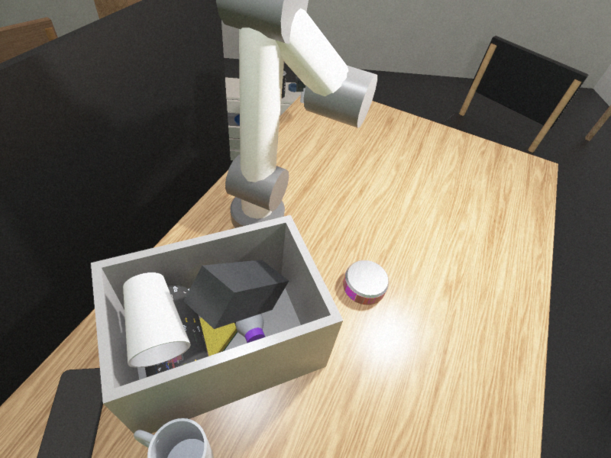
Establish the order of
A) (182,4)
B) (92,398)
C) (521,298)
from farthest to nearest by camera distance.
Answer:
(182,4) > (521,298) > (92,398)

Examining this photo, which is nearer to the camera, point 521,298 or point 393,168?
point 521,298

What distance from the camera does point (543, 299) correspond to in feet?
2.582

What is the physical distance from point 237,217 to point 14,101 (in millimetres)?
487

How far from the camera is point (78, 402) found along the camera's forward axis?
1.895 ft

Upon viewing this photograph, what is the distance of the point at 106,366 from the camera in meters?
0.459

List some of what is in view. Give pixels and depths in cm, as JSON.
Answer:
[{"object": "cup", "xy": [151, 322], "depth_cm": 48.1}, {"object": "block", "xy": [234, 291], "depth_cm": 49.7}, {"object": "can", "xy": [366, 282], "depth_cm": 73.0}, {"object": "mug", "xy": [176, 440], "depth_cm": 54.7}]

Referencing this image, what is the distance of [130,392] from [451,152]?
959 millimetres

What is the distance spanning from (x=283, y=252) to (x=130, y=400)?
0.327 m

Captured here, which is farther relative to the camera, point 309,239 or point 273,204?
point 309,239

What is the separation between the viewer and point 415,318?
731 millimetres

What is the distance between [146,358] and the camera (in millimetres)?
516

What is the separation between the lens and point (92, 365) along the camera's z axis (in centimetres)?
62.2

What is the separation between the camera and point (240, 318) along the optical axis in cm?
55.7

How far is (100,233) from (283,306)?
70.6 centimetres

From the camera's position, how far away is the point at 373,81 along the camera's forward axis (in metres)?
0.620

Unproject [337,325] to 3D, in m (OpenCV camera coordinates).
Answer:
(0.044, 0.132, 0.533)

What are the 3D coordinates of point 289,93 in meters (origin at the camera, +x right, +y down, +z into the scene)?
(-0.083, -0.719, 2.067)
